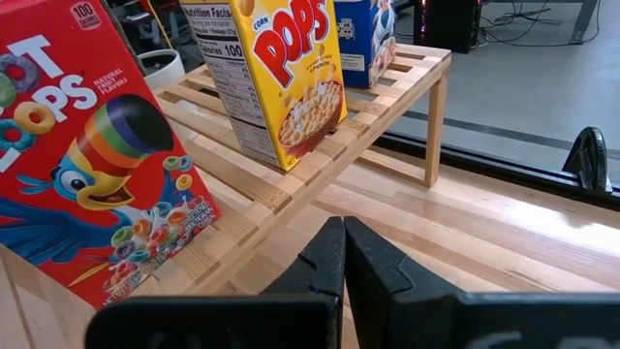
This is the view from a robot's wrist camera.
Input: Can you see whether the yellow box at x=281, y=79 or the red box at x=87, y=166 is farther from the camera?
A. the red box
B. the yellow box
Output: B.
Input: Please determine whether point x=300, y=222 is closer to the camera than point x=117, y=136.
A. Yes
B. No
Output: B.
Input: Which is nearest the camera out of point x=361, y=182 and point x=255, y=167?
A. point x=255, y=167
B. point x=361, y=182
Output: A.
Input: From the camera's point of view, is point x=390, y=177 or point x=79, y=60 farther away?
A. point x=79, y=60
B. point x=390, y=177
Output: B.
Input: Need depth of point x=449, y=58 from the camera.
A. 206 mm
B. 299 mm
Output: B.
